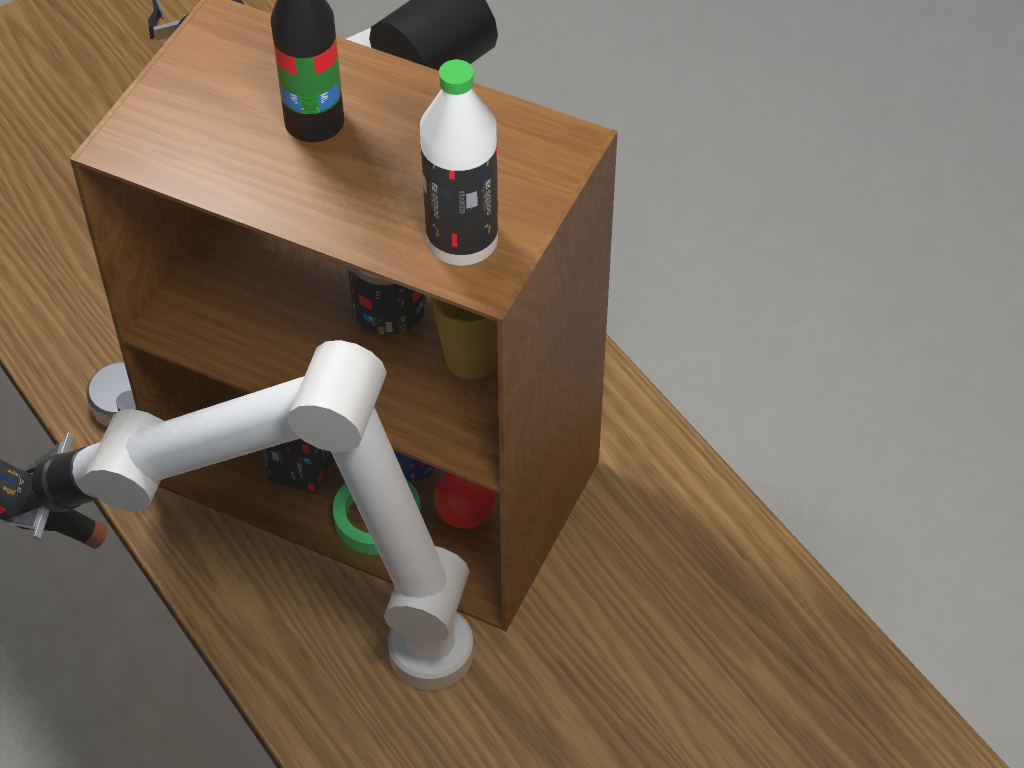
true distance point (310, 210) to the bottle @ (26, 501): 0.56 m.
true distance point (55, 741) to point (146, 140): 1.47 m.
true distance point (91, 538) to point (213, 565): 0.15 m.
true distance point (177, 331) to point (581, 443): 0.49 m.
point (177, 331) distance to camera: 2.20 m.
point (91, 538) camera distance: 2.30 m.
nearer to lens (point (310, 210) / the bottle @ (26, 501)): Point (310, 210).
